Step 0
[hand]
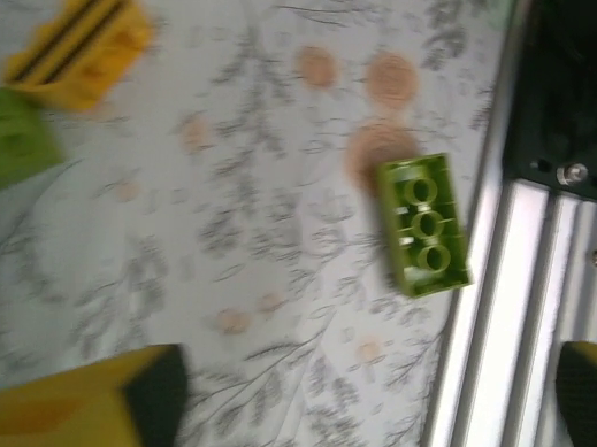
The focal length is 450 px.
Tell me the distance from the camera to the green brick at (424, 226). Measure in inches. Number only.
8.4
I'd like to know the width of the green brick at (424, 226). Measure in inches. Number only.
1.4
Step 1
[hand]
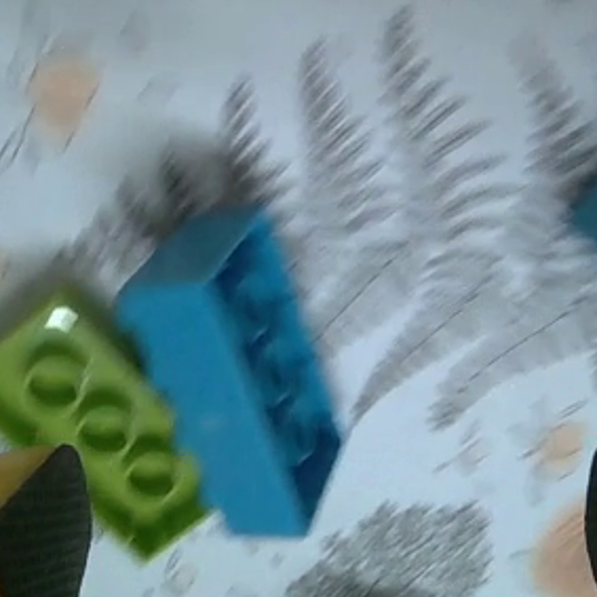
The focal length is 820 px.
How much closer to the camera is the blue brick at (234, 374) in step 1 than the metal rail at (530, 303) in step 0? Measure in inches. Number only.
3.4
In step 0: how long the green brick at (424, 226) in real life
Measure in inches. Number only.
2.5
